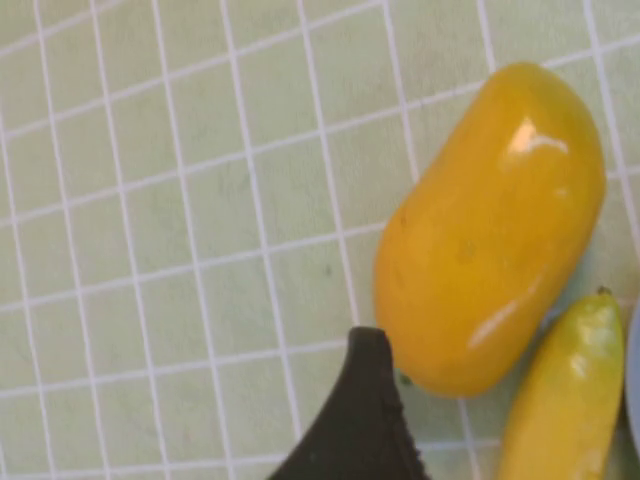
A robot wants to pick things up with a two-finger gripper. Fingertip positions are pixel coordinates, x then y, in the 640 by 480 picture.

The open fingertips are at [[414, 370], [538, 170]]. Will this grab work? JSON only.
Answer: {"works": false, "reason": "finger_hits_object"}

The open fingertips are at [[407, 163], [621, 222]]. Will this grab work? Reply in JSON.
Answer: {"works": true}

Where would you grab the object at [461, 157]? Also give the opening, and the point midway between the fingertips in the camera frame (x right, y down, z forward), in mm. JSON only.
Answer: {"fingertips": [[396, 173], [595, 303]], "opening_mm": 87, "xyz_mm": [65, -7, 230]}

